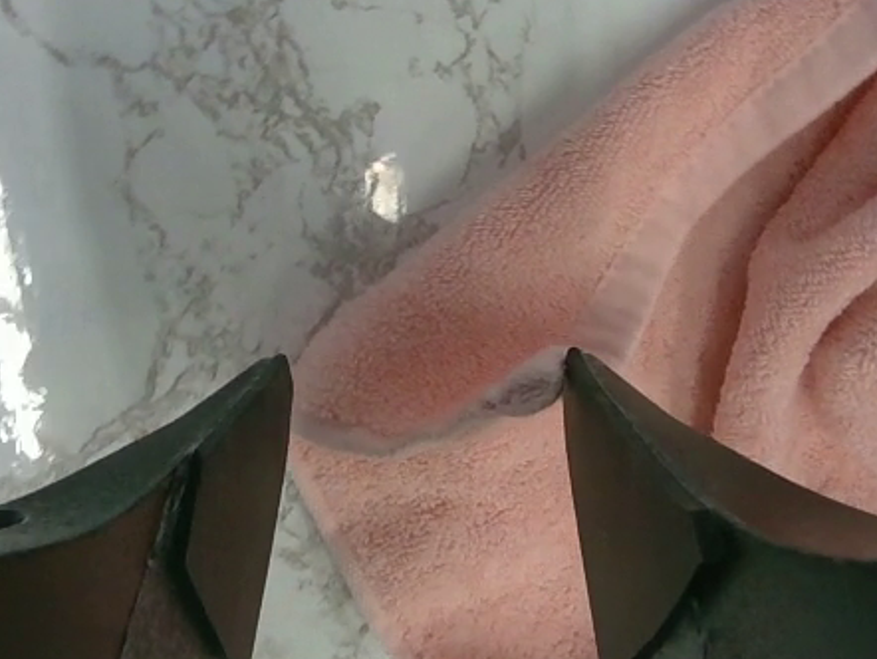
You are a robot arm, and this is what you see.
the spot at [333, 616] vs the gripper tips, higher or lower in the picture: Lower.
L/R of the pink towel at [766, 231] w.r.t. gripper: Right.
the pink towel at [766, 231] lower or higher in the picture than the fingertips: Higher.
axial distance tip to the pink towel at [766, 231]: 5.9 centimeters.
